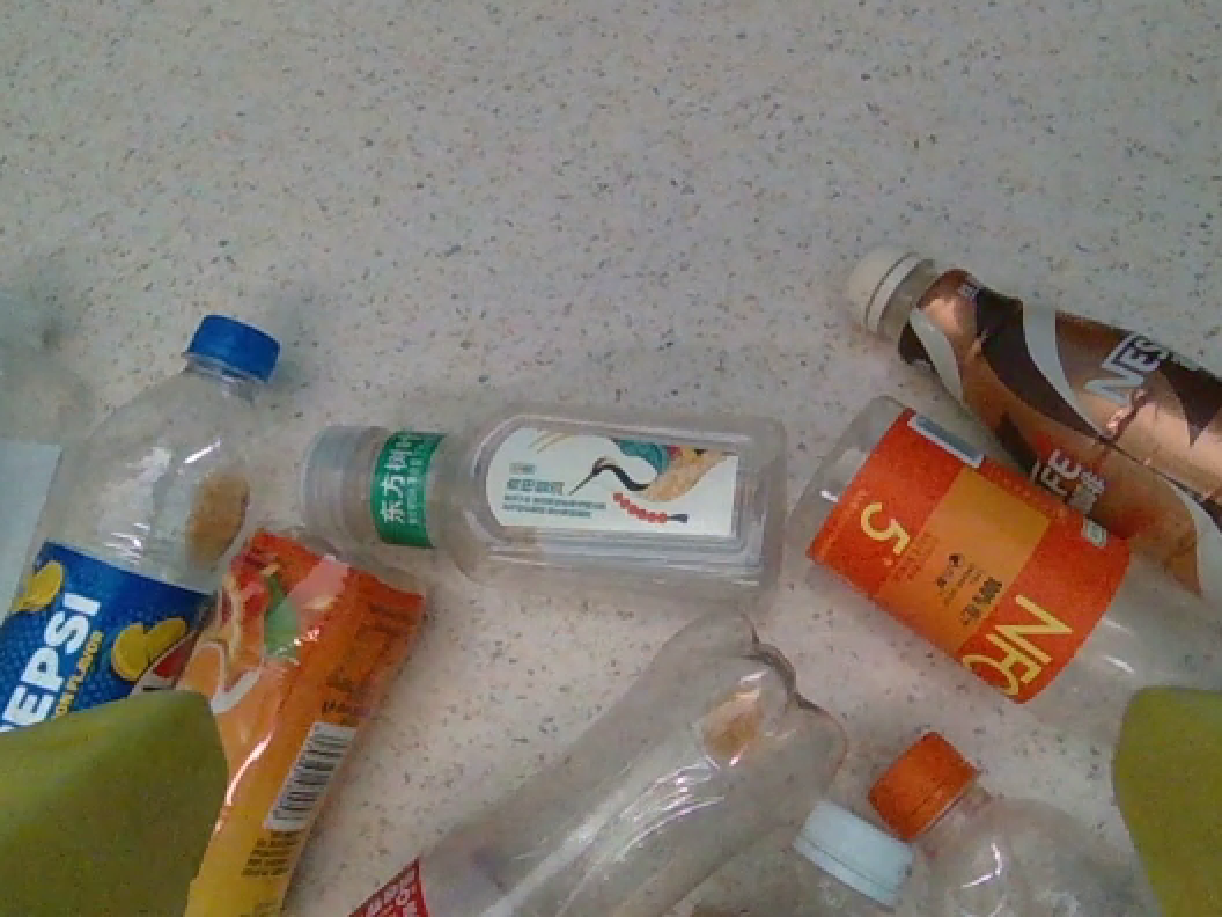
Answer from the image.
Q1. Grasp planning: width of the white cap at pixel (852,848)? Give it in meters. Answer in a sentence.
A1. The physical width of the white cap at pixel (852,848) comes out to 0.017 meters.

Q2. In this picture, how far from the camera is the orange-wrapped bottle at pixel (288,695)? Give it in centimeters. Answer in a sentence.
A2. Seen from the camera, the orange-wrapped bottle at pixel (288,695) lies at a depth of 26.8 centimeters.

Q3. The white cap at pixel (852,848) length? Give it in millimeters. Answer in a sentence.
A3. The maximum extent of the white cap at pixel (852,848) is roughly 29 millimeters.

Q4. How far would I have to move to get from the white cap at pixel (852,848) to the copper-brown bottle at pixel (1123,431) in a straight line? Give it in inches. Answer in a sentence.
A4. A string stretched from the white cap at pixel (852,848) to the copper-brown bottle at pixel (1123,431) would measure 5.5 inches.

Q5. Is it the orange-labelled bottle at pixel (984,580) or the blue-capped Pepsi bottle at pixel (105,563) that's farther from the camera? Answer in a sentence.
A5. In terms of distance to the camera, between the orange-labelled bottle at pixel (984,580) and the blue-capped Pepsi bottle at pixel (105,563) the larger belongs to the blue-capped Pepsi bottle.

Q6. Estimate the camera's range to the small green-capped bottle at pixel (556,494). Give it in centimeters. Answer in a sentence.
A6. Along the camera's viewing axis, the small green-capped bottle at pixel (556,494) is 27.5 centimeters out.

